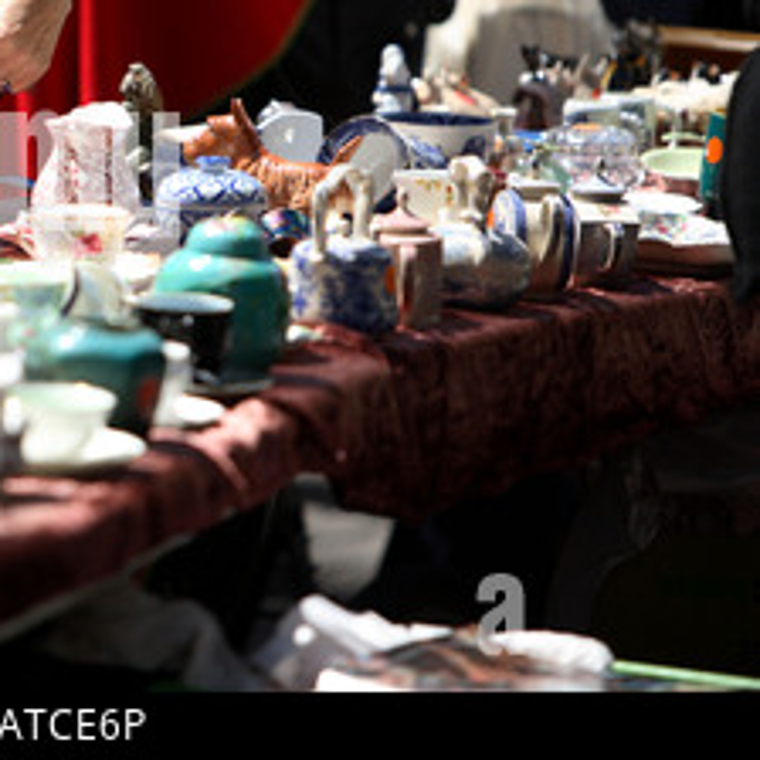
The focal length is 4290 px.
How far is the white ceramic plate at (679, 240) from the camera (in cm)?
561.7
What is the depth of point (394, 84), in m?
6.840
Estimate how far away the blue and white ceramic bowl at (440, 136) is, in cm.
637.1
